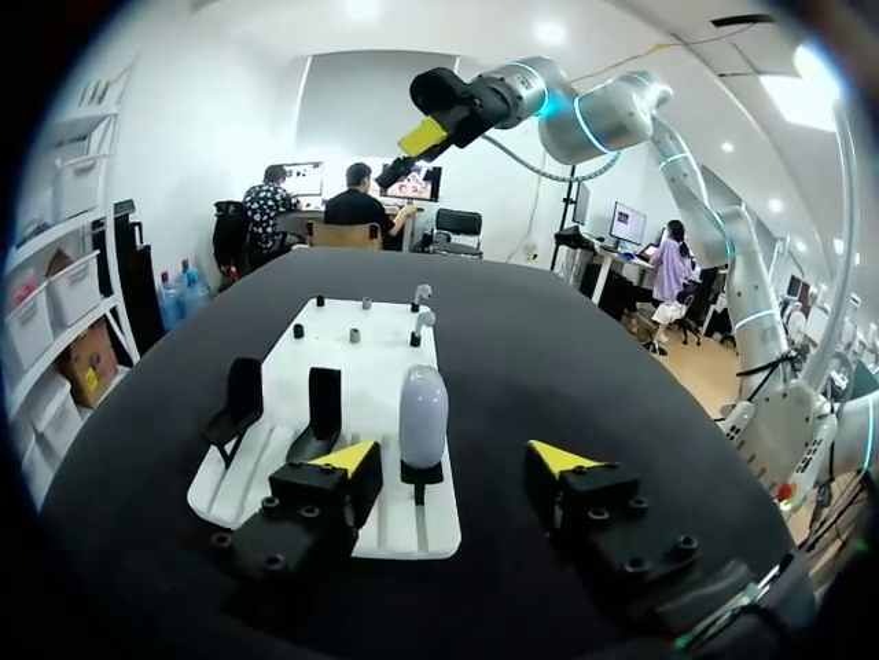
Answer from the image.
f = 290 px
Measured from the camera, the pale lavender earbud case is 0.127 meters away.
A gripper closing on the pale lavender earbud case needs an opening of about 0.022 meters.
